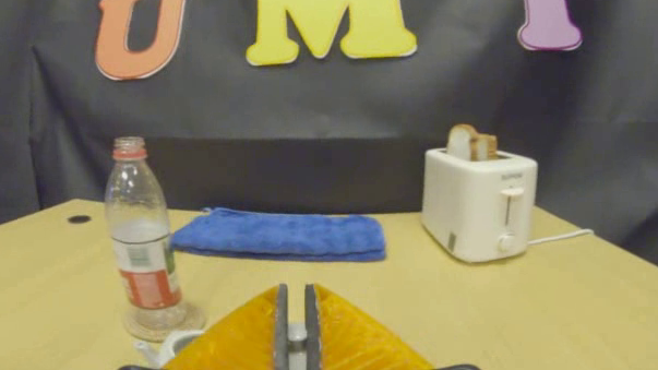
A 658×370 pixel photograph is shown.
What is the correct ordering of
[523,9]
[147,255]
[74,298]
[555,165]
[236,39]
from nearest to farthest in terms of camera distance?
[147,255], [74,298], [523,9], [555,165], [236,39]

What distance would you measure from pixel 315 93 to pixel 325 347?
642 mm

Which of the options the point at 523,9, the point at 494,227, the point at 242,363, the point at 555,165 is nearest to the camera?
the point at 242,363

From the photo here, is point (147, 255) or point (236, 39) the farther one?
point (236, 39)

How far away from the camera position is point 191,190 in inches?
30.41

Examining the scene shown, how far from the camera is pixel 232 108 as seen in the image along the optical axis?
71.7cm

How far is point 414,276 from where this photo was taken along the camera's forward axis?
1.577ft

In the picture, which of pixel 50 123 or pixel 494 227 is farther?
pixel 50 123

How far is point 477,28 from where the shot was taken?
1.907ft

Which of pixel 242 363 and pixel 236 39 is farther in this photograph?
pixel 236 39

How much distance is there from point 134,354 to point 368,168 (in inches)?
22.02

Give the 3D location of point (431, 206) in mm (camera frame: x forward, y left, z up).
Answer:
(624, -186, -49)

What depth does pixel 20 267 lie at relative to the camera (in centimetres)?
39.3

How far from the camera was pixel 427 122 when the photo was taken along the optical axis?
659 mm

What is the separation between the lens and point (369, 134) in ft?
2.24

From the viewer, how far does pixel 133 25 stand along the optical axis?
721 mm

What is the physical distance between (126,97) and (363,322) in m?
0.85

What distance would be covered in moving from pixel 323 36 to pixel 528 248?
1.974ft

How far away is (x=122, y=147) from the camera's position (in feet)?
0.90

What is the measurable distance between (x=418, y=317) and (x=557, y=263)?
0.26m

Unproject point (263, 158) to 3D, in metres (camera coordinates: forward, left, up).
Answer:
(0.730, 0.138, 0.061)

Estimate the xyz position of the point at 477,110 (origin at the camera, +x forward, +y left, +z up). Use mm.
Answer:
(638, -295, 155)

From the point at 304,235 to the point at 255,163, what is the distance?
0.25 m
